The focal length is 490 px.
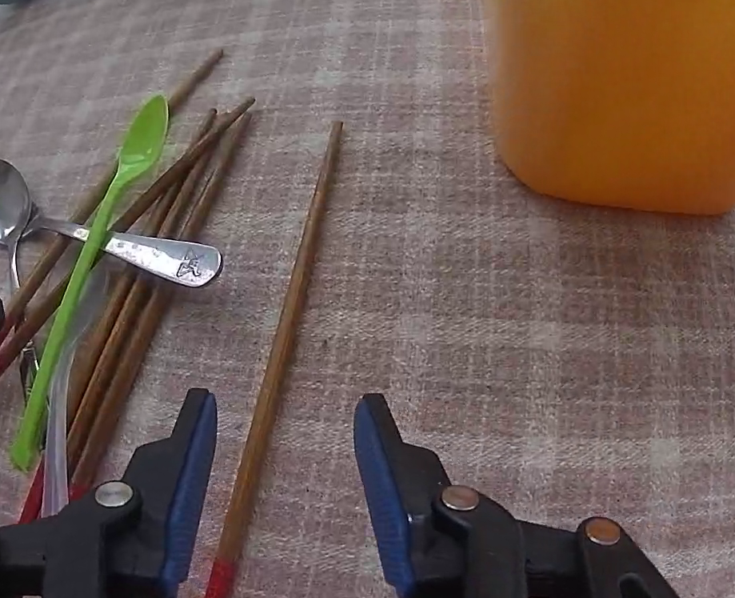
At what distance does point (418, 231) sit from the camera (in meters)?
0.182

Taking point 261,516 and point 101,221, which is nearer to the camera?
point 261,516

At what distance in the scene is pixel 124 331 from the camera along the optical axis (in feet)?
0.582

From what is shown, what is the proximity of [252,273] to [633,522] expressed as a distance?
167 millimetres

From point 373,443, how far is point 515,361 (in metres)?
0.078

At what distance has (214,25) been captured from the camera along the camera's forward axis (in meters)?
0.245

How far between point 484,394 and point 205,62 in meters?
0.212

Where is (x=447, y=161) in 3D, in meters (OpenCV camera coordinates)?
(0.034, -0.055, 0.192)

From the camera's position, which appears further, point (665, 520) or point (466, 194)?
point (466, 194)

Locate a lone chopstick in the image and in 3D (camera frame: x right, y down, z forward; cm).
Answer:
(287, 325), at (-2.8, 0.9, 17.1)

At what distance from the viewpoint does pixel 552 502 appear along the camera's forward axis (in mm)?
143

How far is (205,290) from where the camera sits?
18.4 cm

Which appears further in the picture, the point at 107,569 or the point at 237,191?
the point at 237,191

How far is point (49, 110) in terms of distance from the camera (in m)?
0.242

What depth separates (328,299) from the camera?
0.177 m

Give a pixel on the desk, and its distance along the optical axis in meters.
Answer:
(555,357), 0.160 meters

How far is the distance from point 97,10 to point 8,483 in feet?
1.070

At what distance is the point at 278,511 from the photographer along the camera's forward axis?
0.498 feet

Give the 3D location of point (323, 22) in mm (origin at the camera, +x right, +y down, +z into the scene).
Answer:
(-19, -147, 232)

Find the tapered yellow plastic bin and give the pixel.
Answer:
(651,29)
